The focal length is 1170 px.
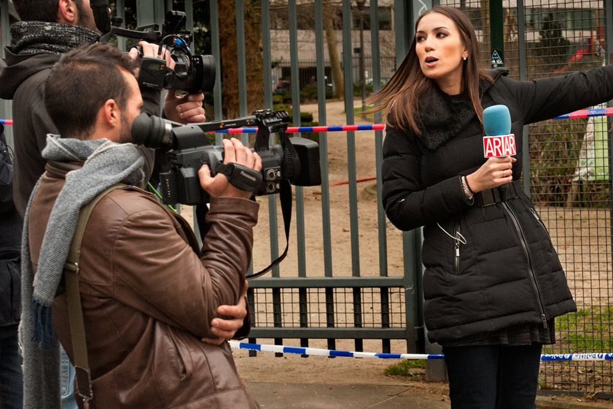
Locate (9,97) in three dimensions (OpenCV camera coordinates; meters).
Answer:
(-0.97, -0.35, 3.93)

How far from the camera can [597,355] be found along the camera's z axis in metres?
4.99

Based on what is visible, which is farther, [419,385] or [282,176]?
[419,385]

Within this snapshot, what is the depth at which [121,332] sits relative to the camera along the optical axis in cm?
284

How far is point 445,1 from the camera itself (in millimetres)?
6504

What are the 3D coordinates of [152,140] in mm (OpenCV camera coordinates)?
(-371, -156, 2870)

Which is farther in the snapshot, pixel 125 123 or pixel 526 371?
pixel 526 371

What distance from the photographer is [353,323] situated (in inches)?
274

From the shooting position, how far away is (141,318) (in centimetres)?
283

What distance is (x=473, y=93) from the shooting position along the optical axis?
416 centimetres

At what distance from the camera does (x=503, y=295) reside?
3.91 metres

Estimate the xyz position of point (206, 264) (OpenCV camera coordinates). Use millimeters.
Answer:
(-244, 147, 2907)

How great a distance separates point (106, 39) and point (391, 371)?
3721mm

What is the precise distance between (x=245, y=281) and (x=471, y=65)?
1606 mm

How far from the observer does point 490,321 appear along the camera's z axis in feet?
12.8

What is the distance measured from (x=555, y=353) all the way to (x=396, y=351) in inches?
39.9

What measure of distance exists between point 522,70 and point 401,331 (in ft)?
5.43

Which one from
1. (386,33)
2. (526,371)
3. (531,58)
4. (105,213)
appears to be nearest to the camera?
(105,213)

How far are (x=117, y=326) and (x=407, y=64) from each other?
1.82m

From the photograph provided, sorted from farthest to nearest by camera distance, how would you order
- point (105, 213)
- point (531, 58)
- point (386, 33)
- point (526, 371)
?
point (386, 33) > point (531, 58) > point (526, 371) > point (105, 213)

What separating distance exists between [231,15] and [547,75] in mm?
6589

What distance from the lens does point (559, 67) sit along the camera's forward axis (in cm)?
624

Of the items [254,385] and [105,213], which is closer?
[105,213]
